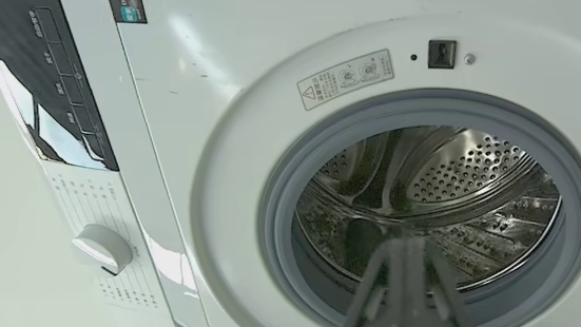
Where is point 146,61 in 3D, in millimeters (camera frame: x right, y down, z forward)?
(-109, -77, 445)

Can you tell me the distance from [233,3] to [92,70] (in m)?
0.135

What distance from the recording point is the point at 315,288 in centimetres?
59.0

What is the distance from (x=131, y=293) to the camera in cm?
60.9

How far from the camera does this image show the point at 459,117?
435 mm

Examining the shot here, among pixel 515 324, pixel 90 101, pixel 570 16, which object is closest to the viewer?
pixel 570 16

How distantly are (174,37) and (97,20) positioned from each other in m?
0.058

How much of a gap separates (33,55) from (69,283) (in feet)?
4.135

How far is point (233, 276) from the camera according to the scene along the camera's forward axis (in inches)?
22.76

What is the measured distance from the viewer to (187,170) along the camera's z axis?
49.4 cm

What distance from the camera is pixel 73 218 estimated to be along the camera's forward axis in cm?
55.3

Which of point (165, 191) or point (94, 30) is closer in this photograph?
point (94, 30)

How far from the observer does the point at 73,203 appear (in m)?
0.554

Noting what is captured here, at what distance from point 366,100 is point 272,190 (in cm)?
12.6

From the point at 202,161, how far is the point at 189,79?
78 millimetres

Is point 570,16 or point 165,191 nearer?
point 570,16

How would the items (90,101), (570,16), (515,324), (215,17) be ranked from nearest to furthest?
(570,16) → (215,17) → (90,101) → (515,324)

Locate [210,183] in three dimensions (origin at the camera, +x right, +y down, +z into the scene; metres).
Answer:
(-0.073, 0.019, 0.512)

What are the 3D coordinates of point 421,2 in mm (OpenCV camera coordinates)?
(93, -115, 376)

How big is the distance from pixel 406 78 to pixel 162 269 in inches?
12.77

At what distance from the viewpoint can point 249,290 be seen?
0.588 meters

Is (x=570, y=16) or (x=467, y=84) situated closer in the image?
(x=570, y=16)

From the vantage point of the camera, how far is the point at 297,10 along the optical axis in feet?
1.303
